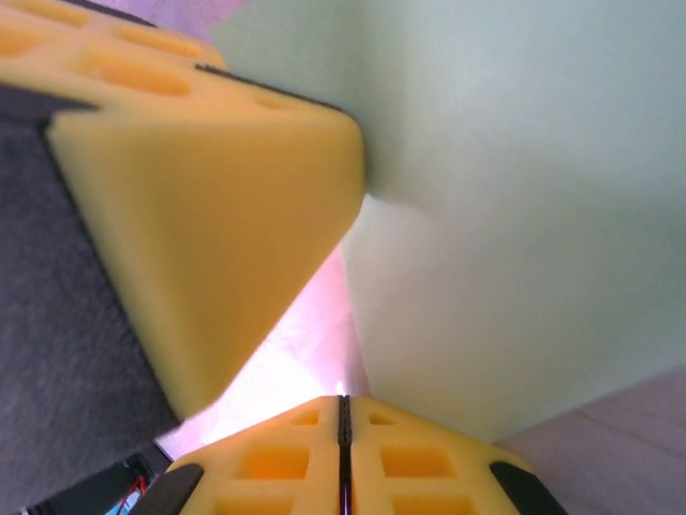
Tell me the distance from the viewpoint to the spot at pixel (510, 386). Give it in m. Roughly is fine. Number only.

0.06

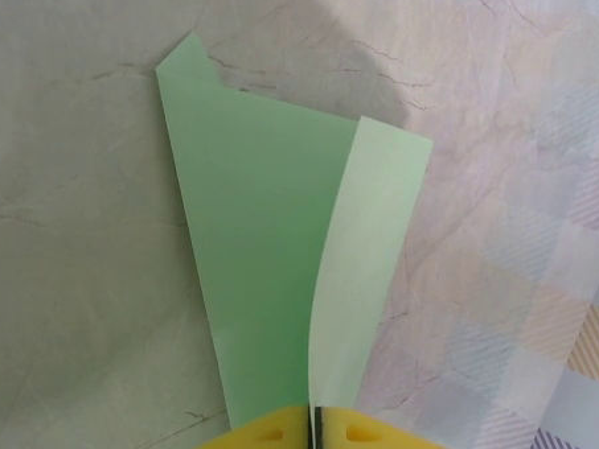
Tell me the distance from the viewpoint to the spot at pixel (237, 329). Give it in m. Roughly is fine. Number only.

0.12

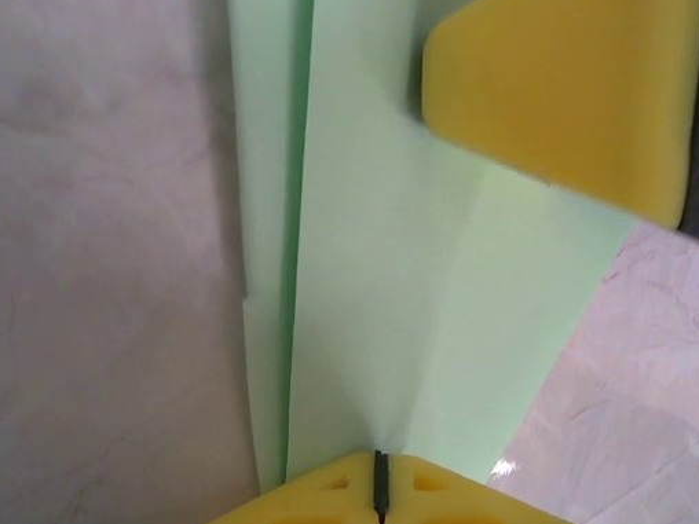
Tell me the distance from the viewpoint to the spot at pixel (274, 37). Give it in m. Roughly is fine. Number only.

0.07

